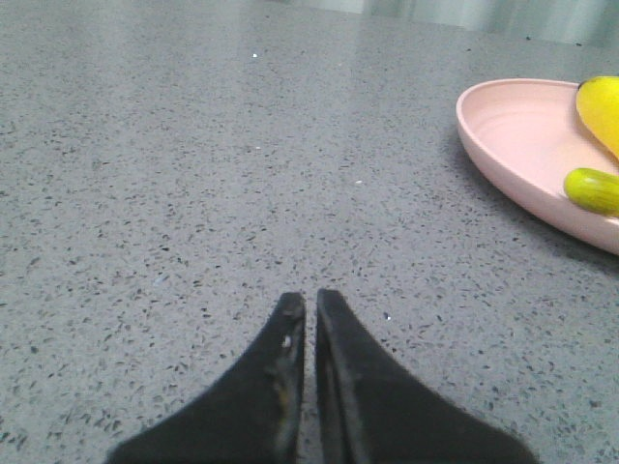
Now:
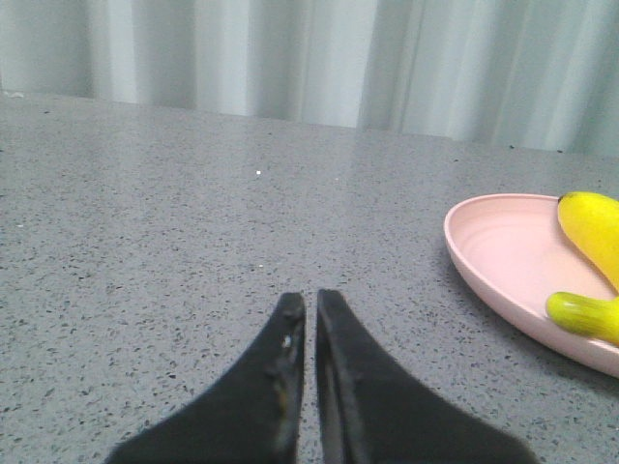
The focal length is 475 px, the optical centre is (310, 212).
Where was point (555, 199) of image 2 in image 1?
[575, 86]
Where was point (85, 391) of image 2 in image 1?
[73, 261]
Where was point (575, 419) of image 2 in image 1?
[583, 297]
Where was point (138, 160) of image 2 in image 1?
[123, 39]
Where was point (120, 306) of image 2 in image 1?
[108, 182]
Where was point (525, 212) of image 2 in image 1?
[542, 99]
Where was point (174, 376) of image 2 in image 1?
[167, 249]
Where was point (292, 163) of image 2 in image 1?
[291, 48]
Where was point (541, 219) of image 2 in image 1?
[558, 107]
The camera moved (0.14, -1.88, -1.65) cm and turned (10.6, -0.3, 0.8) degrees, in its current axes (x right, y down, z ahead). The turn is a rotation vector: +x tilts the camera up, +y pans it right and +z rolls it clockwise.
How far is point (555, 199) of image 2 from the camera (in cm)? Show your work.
Match in image 1: (575, 86)
Lens distortion: small
Without the rotation = (575, 86) rotated by (-10.6, 0.3, -0.8) degrees = (569, 173)
Parallax in y = 173 - 199 = -26 px
Pixels from centre = 173 - 212 = -39 px
Depth = (focal length * move down - pixels from centre * move ahead) / parallax = (475 * (-1.88) - (-39) * (-1.65)) / (-26) = (-893 - 64.35) / (-26) = -957.35 / (-26) = 36.8 cm
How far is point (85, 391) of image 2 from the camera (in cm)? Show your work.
Match in image 1: (73, 261)
Lens distortion: small
Without the rotation = (73, 261) rotated by (-10.6, 0.3, -0.8) degrees = (69, 356)
Parallax in y = 356 - 391 = -35 px
Pixels from centre = 356 - 212 = 144 px
Depth = (focal length * move down - pixels from centre * move ahead) / parallax = (475 * (-1.88) - 144 * (-1.65)) / (-35) = (-893 - (-237.6)) / (-35) = -655.4 / (-35) = 18.7 cm
